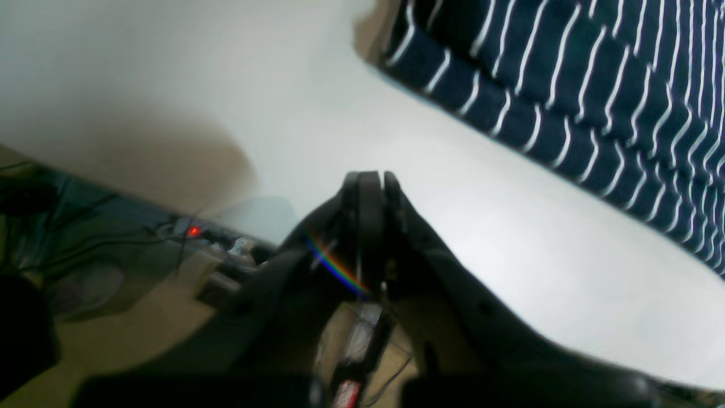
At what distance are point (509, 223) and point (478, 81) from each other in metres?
0.09

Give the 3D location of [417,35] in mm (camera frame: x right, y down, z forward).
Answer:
(27, -95, 169)

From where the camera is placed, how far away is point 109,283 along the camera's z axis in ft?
2.41

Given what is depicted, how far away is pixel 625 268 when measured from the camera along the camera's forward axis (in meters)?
0.25

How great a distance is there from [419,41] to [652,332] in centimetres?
31.1

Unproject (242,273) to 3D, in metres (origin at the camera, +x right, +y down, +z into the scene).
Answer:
(-0.334, 0.176, 0.814)

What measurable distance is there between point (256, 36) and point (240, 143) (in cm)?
5.3

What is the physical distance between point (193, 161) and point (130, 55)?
0.05 meters

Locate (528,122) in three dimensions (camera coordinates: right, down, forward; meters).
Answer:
(0.105, -0.056, 0.203)

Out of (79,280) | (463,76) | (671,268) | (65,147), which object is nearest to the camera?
(65,147)

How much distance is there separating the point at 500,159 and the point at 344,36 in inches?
4.82

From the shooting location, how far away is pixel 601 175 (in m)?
0.23

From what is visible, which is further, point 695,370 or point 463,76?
point 695,370

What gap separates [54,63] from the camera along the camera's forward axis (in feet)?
0.42

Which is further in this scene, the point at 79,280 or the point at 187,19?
the point at 79,280

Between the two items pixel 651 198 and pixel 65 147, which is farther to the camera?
pixel 651 198

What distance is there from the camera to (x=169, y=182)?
14.1 centimetres

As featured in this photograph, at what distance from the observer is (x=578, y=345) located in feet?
0.78

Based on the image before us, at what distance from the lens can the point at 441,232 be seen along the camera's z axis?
19.2 centimetres

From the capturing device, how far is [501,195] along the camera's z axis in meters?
0.20

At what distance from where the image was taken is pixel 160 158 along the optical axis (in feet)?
0.46

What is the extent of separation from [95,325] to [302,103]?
0.91m

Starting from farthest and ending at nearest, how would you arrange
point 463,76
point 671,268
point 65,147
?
point 671,268 → point 463,76 → point 65,147
